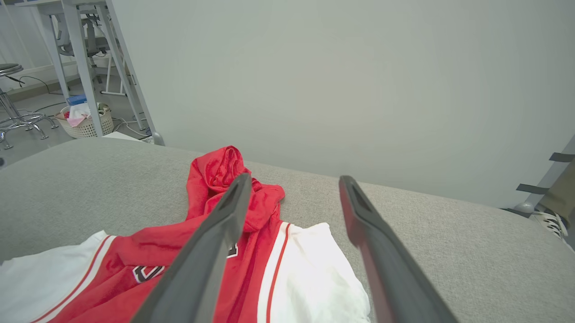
viewer distance to the spot at 153,26: 0.61 meters
spatial distance the spot at 129,277 to the spot at 48,81: 3.57 meters
dist the spot at 153,26 to the spot at 413,167: 0.81 meters
range to the spot at 69,272: 0.24 meters
larger camera distance the spot at 332,31 or the spot at 48,81: the spot at 48,81
the spot at 47,93 depth (from camera): 2.43 meters
distance camera to the spot at 413,167: 0.58 meters
the spot at 129,277 z distance from camera: 0.22 meters
